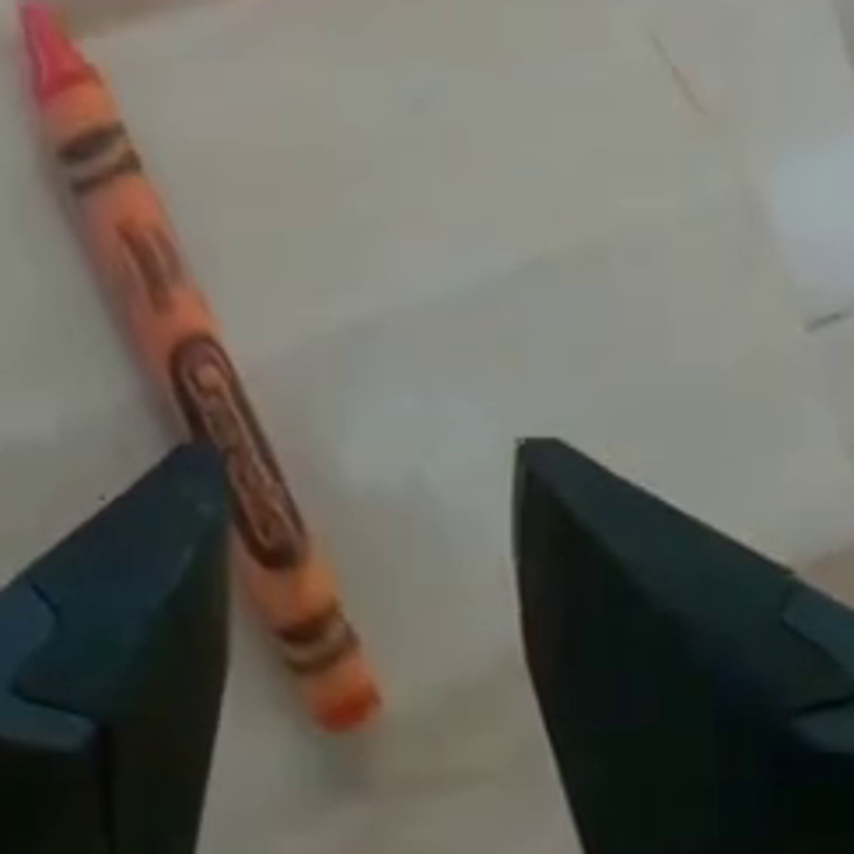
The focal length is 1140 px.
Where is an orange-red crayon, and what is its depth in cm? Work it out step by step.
Pixel: (159, 306)
Edge pixels: (24, 6), (354, 725)
Apparent span = sqrt((354 - 24)^2 + (725 - 6)^2) = 791 px
True span: about 9.4 cm
Depth = focal length * true span / apparent span = 1140 * 9.4 / 791 = 13.5 cm
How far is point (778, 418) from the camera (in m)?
0.156
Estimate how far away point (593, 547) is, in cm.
8.2
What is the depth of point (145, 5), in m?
0.140
